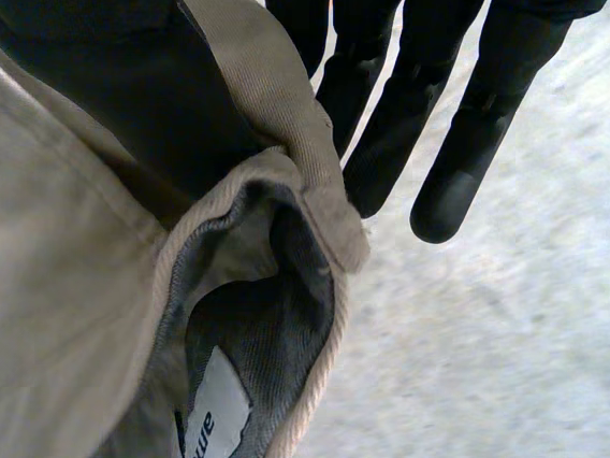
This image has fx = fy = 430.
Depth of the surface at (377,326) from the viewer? 68.3 centimeters
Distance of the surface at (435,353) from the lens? 65.2 centimeters
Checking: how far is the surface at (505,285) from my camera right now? 64.9 centimeters
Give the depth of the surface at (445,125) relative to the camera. 73.1 centimeters
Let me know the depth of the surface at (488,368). 62.8 centimeters
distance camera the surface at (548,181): 66.9 centimeters
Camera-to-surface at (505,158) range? 69.5 centimeters
